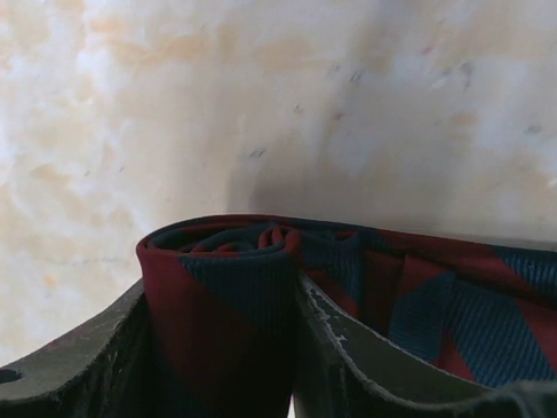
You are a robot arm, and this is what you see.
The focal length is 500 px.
> What is the depth value of the point at 236,127? I need it in mm. Just the number.
160
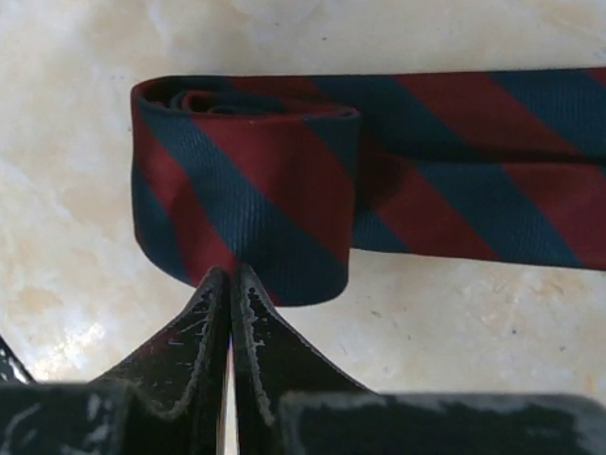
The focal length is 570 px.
> What is the depth value of the point at 318,153? I need it in mm. Just the number.
152
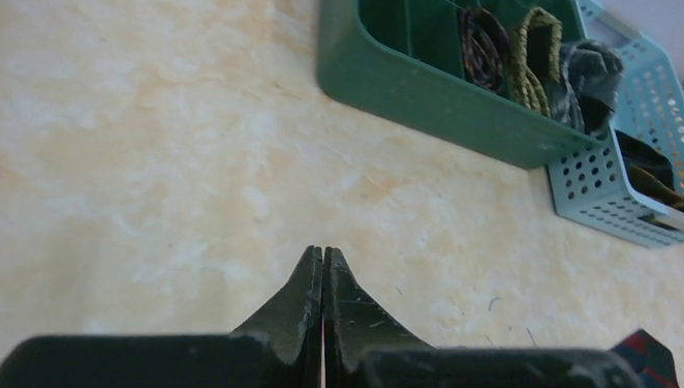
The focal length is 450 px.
> What is the depth value of the point at 364,41? I need it in mm. Just the number.
335
